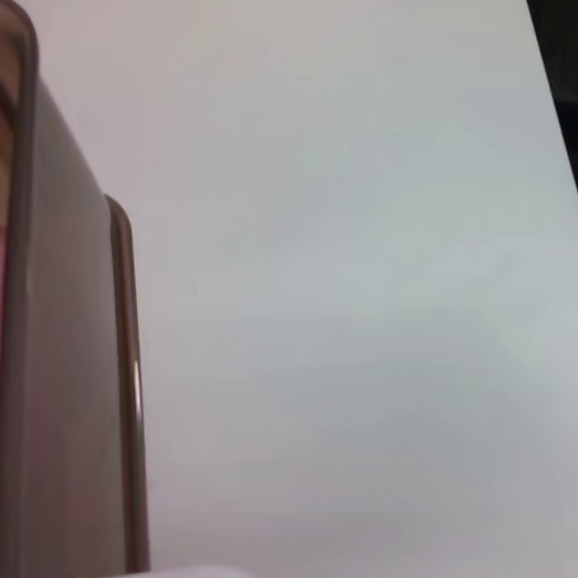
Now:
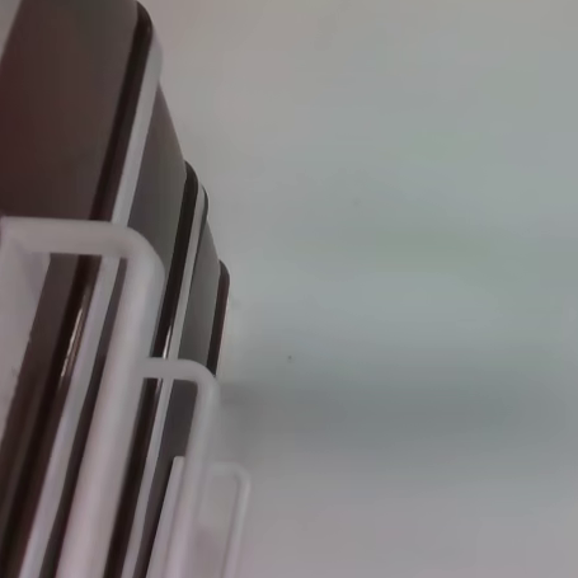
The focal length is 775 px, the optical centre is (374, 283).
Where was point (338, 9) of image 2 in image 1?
[132, 84]
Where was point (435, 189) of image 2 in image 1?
[273, 263]
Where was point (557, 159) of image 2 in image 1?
[393, 201]
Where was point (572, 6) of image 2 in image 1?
[379, 31]
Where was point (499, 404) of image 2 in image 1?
[382, 481]
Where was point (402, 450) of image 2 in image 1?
[290, 560]
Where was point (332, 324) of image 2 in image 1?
[190, 440]
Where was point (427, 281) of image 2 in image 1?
[283, 366]
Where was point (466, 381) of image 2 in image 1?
[344, 466]
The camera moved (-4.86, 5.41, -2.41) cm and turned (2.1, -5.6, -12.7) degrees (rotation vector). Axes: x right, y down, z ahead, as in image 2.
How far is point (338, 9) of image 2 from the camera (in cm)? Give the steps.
Same point in image 1: (132, 84)
Lens distortion: small
With the camera's turn undone = (132, 84) rotated by (-2.1, 5.6, 12.7) degrees = (259, 79)
Disparity in x = 259 - 338 = -79 px
Pixels from centre = 259 - 374 = -115 px
Depth = (focal length * move right - pixels from centre * move ahead) / disparity = (775 * (-4.86) - (-115) * (-2.41)) / (-79) = (-3766.5 - 277.15) / (-79) = -4043.65 / (-79) = 51.2 cm
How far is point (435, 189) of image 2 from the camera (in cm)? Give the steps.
Same point in image 1: (273, 263)
Lens distortion: small
With the camera's turn undone = (273, 263) rotated by (-2.1, 5.6, 12.7) degrees = (352, 278)
Disparity in y = 278 - 189 = 89 px
Pixels from centre = 278 - 283 = -5 px
Depth = (focal length * move down - pixels from centre * move ahead) / disparity = (775 * 5.41 - (-5) * (-2.41)) / 89 = (4192.75 - 12.05) / 89 = 4180.7 / 89 = 47.0 cm
